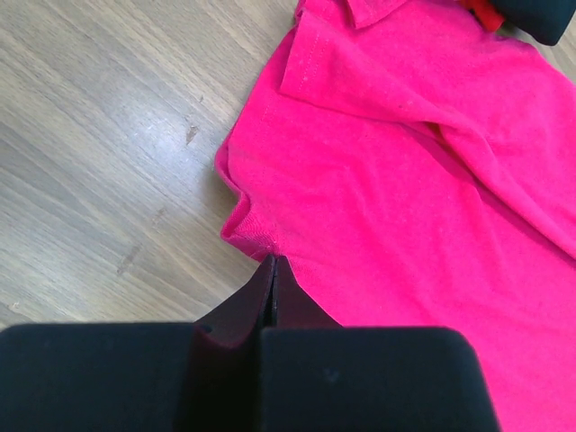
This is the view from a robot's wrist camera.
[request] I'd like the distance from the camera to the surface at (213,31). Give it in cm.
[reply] 24.2
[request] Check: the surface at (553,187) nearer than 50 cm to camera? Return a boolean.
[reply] True
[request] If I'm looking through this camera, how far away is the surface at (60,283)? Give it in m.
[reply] 0.219
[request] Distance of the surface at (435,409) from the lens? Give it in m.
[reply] 0.029
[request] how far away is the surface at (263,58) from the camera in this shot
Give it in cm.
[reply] 25.4
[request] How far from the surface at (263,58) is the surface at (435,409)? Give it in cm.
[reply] 26.3
